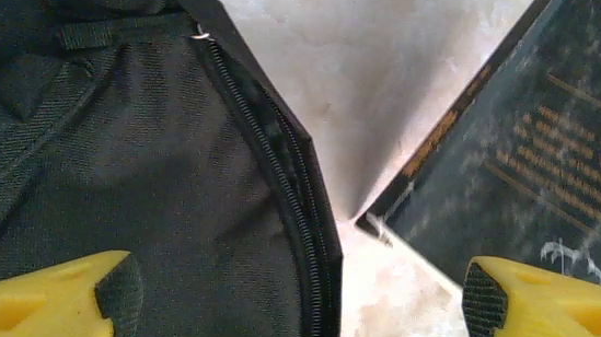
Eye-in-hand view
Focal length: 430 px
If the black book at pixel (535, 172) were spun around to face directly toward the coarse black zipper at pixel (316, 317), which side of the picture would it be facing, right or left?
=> left
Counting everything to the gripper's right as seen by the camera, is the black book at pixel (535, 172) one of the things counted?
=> yes
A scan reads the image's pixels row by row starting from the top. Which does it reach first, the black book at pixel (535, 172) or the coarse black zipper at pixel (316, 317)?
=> the black book
